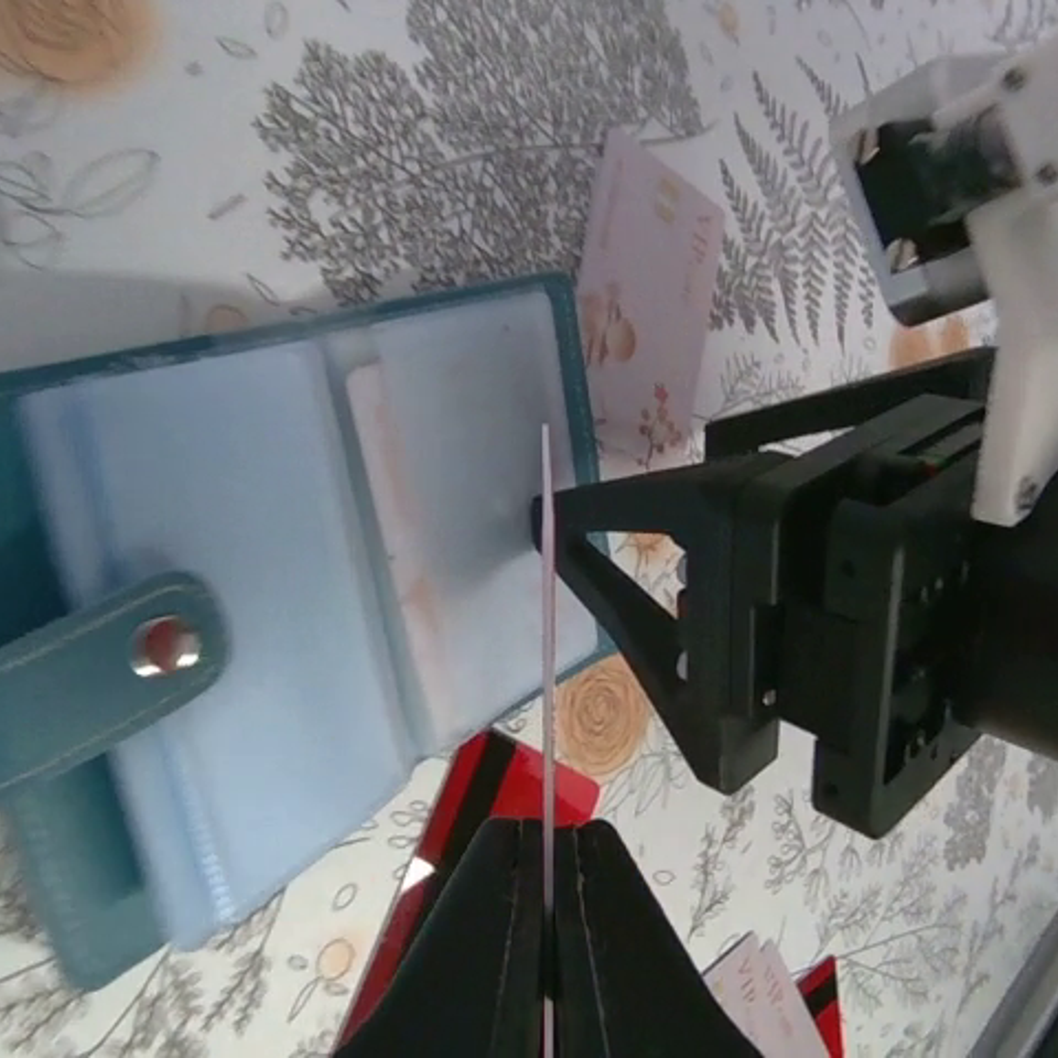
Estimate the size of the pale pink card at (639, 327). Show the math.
Actual size ≈ 8.5 cm
Edges: (619, 452), (665, 167)
Size in pixels = √((665 − 619)² + (452 − 167)²) = 289 px
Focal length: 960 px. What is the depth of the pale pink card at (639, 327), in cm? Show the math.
Distance from the camera = focal length × actual size / size in pixels = 960 × 8.5 / 289 = 28.2 cm
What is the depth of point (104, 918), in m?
0.160
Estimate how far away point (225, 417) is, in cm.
17.7
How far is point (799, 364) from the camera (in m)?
0.331
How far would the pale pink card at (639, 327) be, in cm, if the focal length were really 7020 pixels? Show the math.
Distance from the camera = focal length × actual size / size in pixels = 7020 × 8.5 / 289 = 206.5 cm
